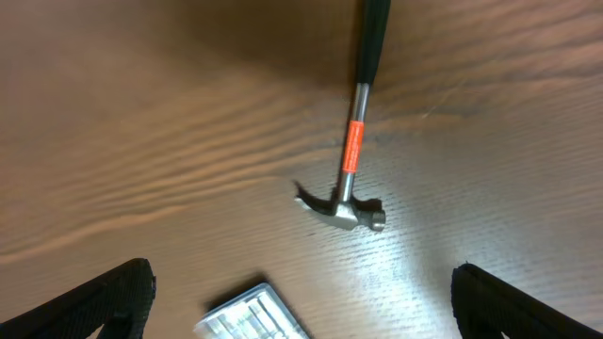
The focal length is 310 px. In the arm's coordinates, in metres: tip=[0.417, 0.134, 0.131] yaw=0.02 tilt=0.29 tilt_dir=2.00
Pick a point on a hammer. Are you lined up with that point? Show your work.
Hammer: pixel (344, 212)
Going straight down, the gripper lands at: (324, 180)
Error right in the image ~ 0.016 m
Error up in the image ~ -0.022 m
Image right, in the arm's axes = (cos(yaw), sin(yaw)) = (cos(0.02), sin(0.02)) = (1.000, 0.020)
Image up, in the arm's axes = (-sin(yaw), cos(yaw)) = (-0.020, 1.000)
Move = error right * image right + error up * image up = 0.016 * (1.000, 0.020) + (-0.022) * (-0.020, 1.000) = (0.016, -0.022) m
New position = tip + move = (0.417, 0.134) + (0.016, -0.022) = (0.433, 0.112) m
Length of the move = sqrt(0.016**2 + (-0.022)**2) = 0.027 m
Lined up (within 0.02 m)? 0.027 >= 0.02, so no
